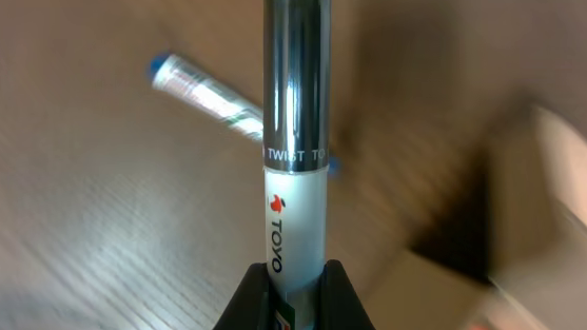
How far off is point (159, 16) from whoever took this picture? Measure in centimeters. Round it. 24 centimeters
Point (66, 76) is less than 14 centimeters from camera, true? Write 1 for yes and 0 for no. 0
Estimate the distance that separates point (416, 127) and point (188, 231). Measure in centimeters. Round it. 19 centimeters
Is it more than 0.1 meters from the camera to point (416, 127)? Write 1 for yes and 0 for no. 1
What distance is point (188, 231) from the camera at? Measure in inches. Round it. 9 inches
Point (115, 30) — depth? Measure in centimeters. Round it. 23 centimeters
